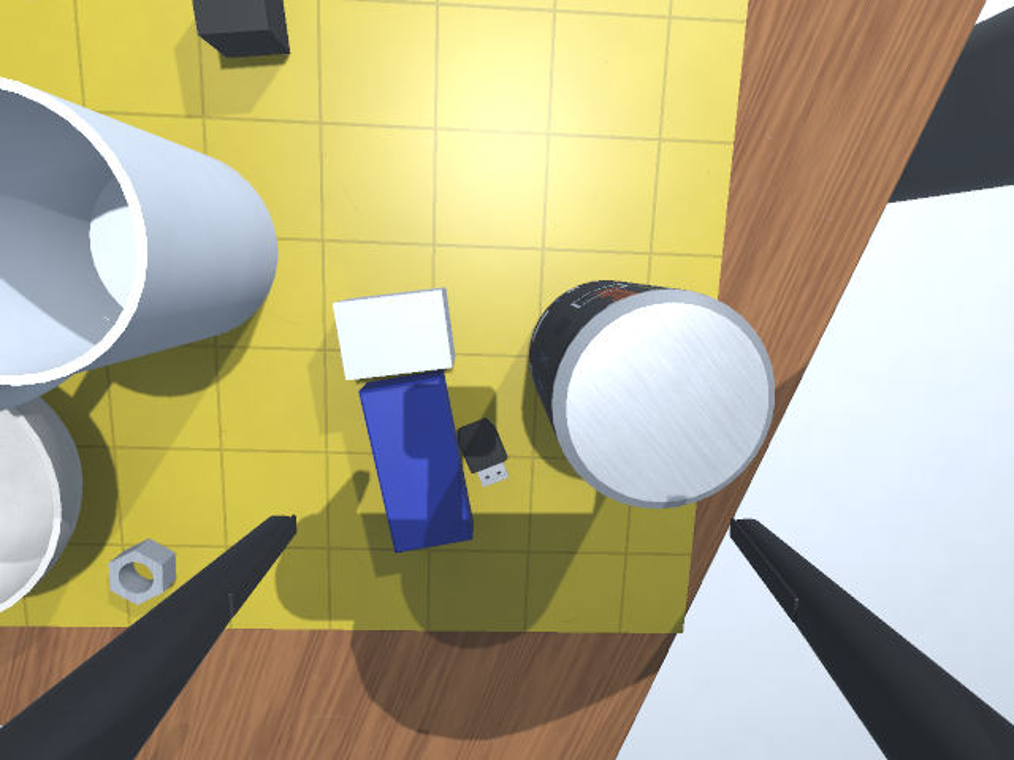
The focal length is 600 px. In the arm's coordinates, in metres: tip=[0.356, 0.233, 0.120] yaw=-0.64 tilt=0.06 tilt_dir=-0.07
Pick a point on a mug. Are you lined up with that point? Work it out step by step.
Mug: pixel (92, 243)
Going straight down, the gripper lands at: (497, 393)
Gap right in the image: about -0.187 m
Gap up in the image: about 0.074 m
Image right, in the arm's axes = (cos(yaw), sin(yaw)) = (cos(-0.64), sin(-0.64)) = (0.802, -0.597)
Image up, in the arm's axes = (-sin(yaw), cos(yaw)) = (0.597, 0.802)
Move = gap right * image right + gap up * image up = -0.187 * (0.802, -0.597) + 0.074 * (0.597, 0.802) = (-0.106, 0.171) m
Target = tip + move = (0.356, 0.233) + (-0.106, 0.171) = (0.250, 0.404) m
Length of the move = sqrt((-0.106)^2 + 0.171^2) = 0.201 m
Lined up (within 0.02 m)? 0.201 >= 0.02, so no
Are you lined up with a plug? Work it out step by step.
Plug: pixel (484, 450)
Going straight down, the gripper lands at: (497, 393)
Gap right in the image: about -0.007 m
Gap up in the image: about -0.028 m
Image right, in the arm's axes = (cos(yaw), sin(yaw)) = (cos(-0.64), sin(-0.64)) = (0.802, -0.597)
Image up, in the arm's axes = (-sin(yaw), cos(yaw)) = (0.597, 0.802)
Move = gap right * image right + gap up * image up = -0.007 * (0.802, -0.597) + (-0.028) * (0.597, 0.802) = (-0.022, -0.018) m
Target = tip + move = (0.356, 0.233) + (-0.022, -0.018) = (0.334, 0.215) m
Length of the move = sqrt((-0.022)^2 + (-0.018)^2) = 0.028 m
Lined up (within 0.02 m)? 0.028 >= 0.02, so no
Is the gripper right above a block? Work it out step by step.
Block: pixel (417, 459)
Going straight down, the gripper lands at: (497, 393)
Gap right in the image: about -0.039 m
Gap up in the image: about -0.026 m
Image right, in the arm's axes = (cos(yaw), sin(yaw)) = (cos(-0.64), sin(-0.64)) = (0.802, -0.597)
Image up, in the arm's axes = (-sin(yaw), cos(yaw)) = (0.597, 0.802)
Move = gap right * image right + gap up * image up = -0.039 * (0.802, -0.597) + (-0.026) * (0.597, 0.802) = (-0.047, 0.002) m
Target = tip + move = (0.356, 0.233) + (-0.047, 0.002) = (0.309, 0.235) m
Length of the move = sqrt((-0.047)^2 + 0.002^2) = 0.047 m
Lined up (within 0.02 m)? 0.047 >= 0.02, so no
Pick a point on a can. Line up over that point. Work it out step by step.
Can: pixel (651, 390)
Going straight down, the gripper lands at: (497, 393)
Gap right in the image: about 0.047 m
Gap up in the image: about 0.025 m
Image right, in the arm's axes = (cos(yaw), sin(yaw)) = (cos(-0.64), sin(-0.64)) = (0.802, -0.597)
Image up, in the arm's axes = (-sin(yaw), cos(yaw)) = (0.597, 0.802)
Move = gap right * image right + gap up * image up = 0.047 * (0.802, -0.597) + 0.025 * (0.597, 0.802) = (0.053, -0.008) m
Target = tip + move = (0.356, 0.233) + (0.053, -0.008) = (0.409, 0.225) m
Length of the move = sqrt(0.053^2 + (-0.008)^2) = 0.054 m
Already lined up (within 0.02 m)? 0.054 >= 0.02, so no
